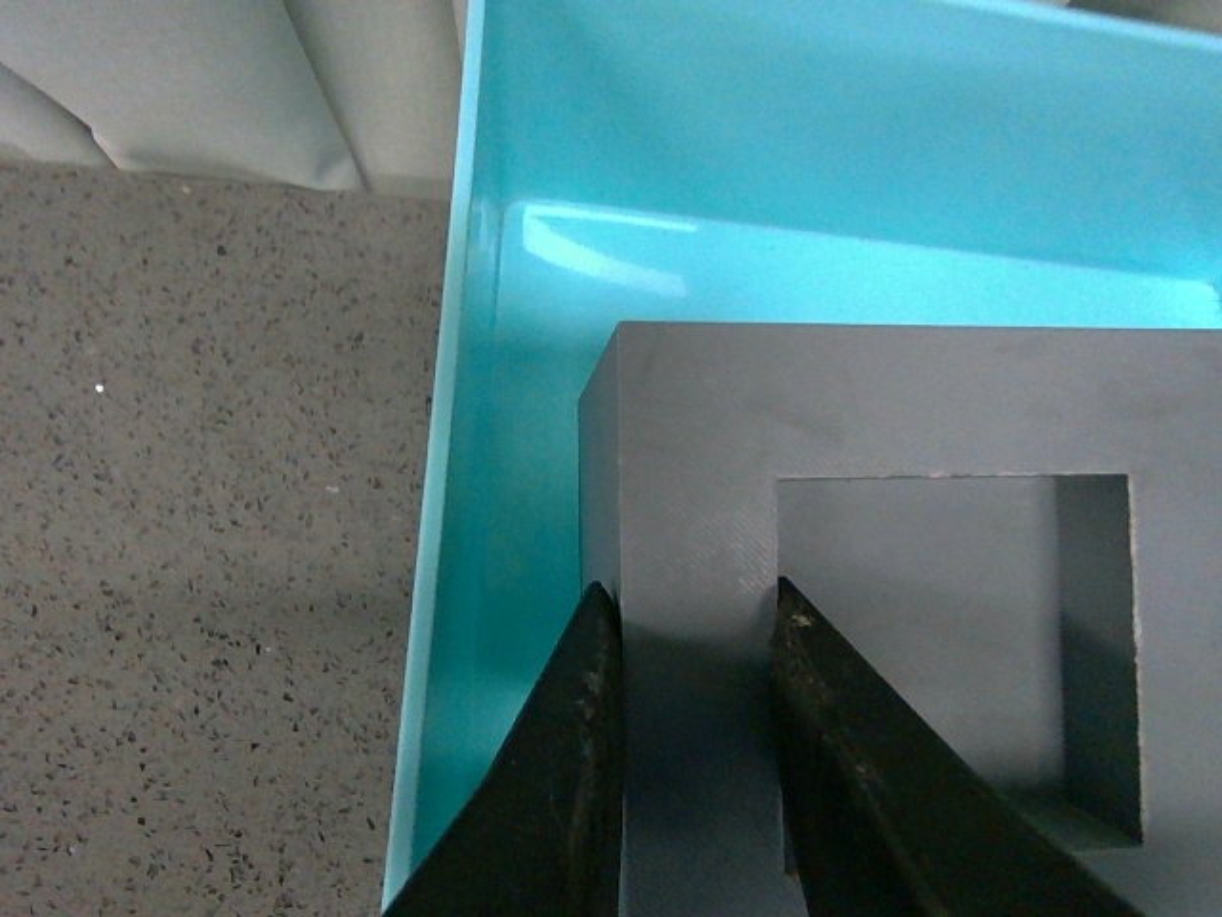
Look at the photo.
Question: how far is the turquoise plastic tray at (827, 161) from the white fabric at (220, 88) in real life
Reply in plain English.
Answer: Approximately 187 millimeters.

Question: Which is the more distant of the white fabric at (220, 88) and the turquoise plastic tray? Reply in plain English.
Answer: My answer is the turquoise plastic tray.

